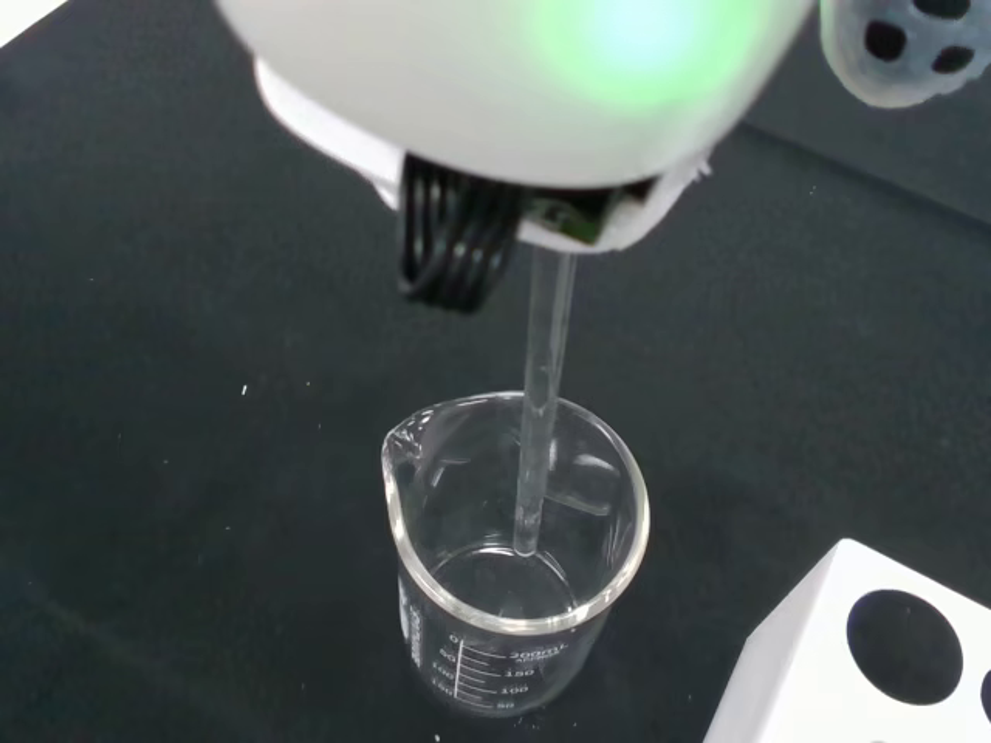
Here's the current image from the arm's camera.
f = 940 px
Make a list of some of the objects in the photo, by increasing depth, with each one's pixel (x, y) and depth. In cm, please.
clear glass beaker: [493, 630]; 23.1 cm
white rack with holes: [867, 647]; 25.7 cm

